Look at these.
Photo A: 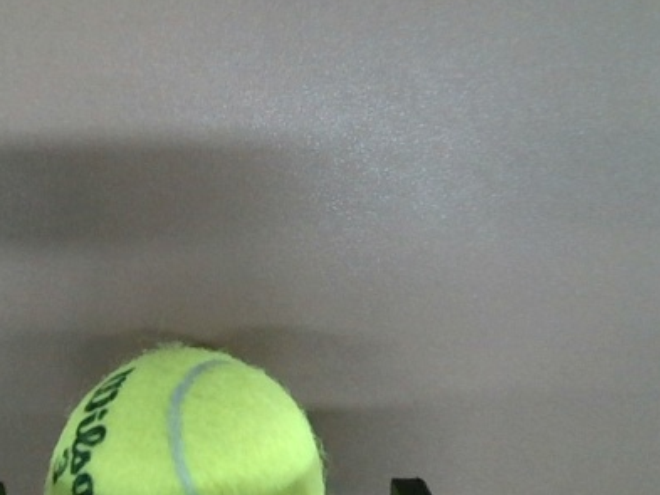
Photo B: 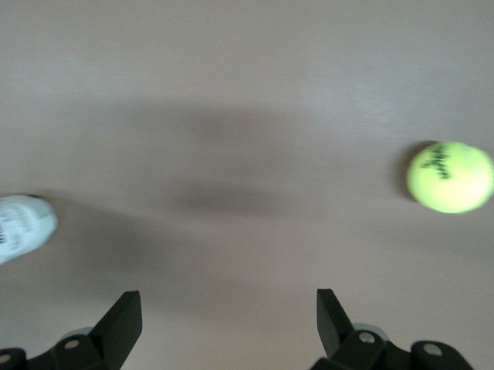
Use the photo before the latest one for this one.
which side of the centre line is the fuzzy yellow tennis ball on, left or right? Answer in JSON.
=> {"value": "left"}
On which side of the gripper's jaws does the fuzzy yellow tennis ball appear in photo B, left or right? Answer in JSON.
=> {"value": "right"}
